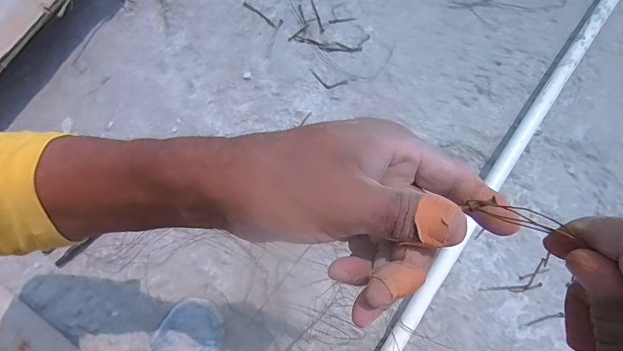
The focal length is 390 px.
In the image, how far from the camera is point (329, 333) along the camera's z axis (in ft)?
1.891

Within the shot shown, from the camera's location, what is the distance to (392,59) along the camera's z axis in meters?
0.679

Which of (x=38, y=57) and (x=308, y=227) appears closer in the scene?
(x=308, y=227)

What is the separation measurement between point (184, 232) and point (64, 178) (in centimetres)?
40.2

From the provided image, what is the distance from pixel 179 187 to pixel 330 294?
1.449 ft

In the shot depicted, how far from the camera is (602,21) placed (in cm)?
64.5

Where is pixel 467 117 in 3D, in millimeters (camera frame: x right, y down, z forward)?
(265, -99, 661)

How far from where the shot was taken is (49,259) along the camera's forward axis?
0.583m

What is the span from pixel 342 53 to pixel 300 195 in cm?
56.1

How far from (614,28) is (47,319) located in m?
1.050

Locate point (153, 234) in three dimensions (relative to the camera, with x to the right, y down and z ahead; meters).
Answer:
(-0.244, 0.090, 0.599)

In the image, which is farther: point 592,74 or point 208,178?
point 592,74

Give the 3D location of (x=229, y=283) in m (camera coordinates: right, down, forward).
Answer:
(-0.127, 0.167, 0.599)

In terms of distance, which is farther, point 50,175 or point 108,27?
point 108,27

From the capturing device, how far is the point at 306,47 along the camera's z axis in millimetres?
680

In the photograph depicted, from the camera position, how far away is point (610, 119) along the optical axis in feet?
2.154

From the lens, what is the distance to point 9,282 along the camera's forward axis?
579mm

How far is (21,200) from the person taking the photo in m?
0.221

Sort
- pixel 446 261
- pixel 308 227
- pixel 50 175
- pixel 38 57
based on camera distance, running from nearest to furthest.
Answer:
pixel 308 227 < pixel 50 175 < pixel 446 261 < pixel 38 57

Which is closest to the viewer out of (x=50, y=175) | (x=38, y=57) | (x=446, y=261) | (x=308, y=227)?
(x=308, y=227)

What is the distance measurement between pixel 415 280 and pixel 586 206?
0.610 m

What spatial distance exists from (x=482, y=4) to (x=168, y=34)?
558 mm

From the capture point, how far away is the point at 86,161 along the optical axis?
209mm
